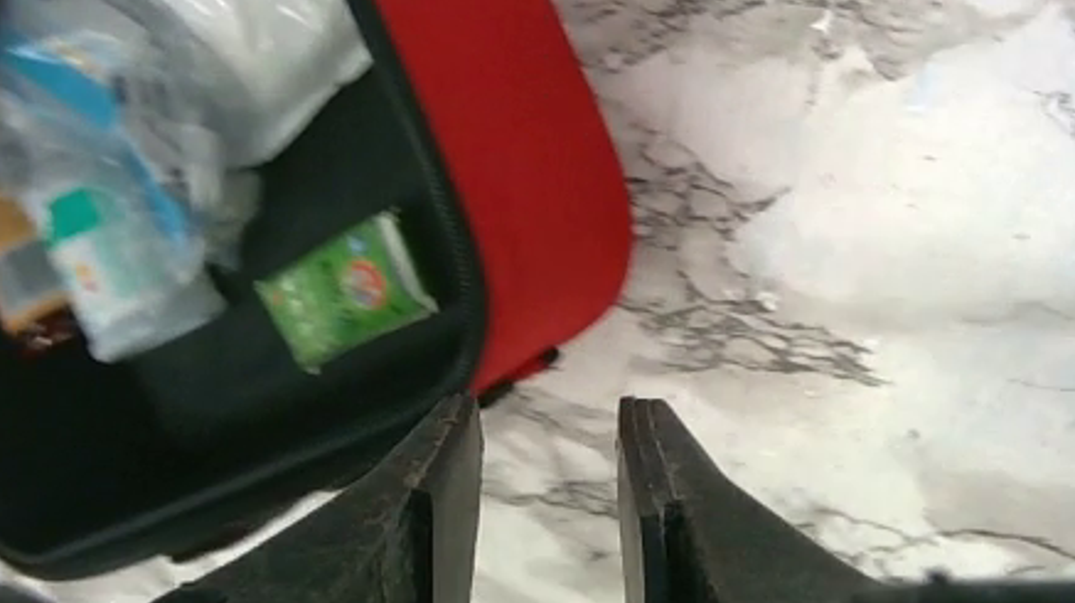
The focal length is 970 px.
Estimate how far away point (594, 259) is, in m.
0.26
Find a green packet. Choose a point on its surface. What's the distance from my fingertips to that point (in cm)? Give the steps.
Where the fingertips would meet: pixel (548, 414), depth ≈ 14.9 cm
Green packet: pixel (350, 291), depth ≈ 29.8 cm
Forward = object depth - fingertip depth = 29.8 - 14.9 = 14.9 cm
Right of the fingertips ≈ -6.8 cm
Down from the fingertips ≈ -1.9 cm
Distance = sqrt(forward^2 + right^2 + down^2) = sqrt(14.9^2 + (-6.8)^2 + (-1.9)^2) = 16.5 cm
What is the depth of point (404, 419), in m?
0.26
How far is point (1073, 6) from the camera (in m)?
0.22
